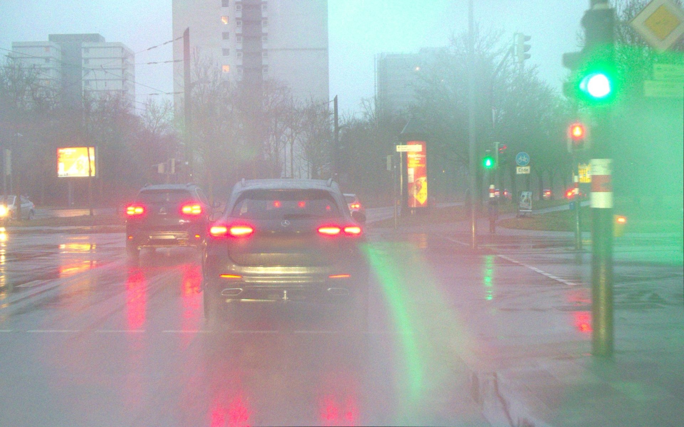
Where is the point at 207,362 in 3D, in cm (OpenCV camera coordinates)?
(-137, 158, 1265)

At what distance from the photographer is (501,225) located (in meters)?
11.0

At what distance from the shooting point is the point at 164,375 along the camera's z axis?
12.5m

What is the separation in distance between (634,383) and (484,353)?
5.58 ft

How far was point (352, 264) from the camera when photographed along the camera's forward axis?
1270cm

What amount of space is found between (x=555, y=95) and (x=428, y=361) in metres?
3.30

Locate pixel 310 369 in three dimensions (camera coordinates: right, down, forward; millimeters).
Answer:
(-300, 1651, 12595)

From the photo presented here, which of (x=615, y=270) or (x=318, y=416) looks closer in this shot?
(x=615, y=270)

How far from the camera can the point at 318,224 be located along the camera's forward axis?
41.8 ft

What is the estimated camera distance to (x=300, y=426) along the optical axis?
41.4ft

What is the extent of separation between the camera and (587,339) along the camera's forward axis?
1062cm

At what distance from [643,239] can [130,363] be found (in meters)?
5.27

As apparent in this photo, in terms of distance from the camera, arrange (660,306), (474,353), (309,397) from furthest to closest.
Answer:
(309,397)
(474,353)
(660,306)

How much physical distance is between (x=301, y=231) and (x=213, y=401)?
195 centimetres

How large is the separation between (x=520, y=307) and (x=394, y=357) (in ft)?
7.31

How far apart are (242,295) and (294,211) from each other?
1021mm

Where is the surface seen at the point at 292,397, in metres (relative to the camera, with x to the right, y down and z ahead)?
(-0.49, 1.93, 12.62)

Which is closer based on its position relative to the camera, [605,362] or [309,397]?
[605,362]

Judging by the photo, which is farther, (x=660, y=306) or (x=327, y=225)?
(x=327, y=225)

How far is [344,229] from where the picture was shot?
41.7ft

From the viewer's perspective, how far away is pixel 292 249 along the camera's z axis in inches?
500

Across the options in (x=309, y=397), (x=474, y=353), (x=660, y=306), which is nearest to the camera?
(x=660, y=306)

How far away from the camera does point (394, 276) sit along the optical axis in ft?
41.7
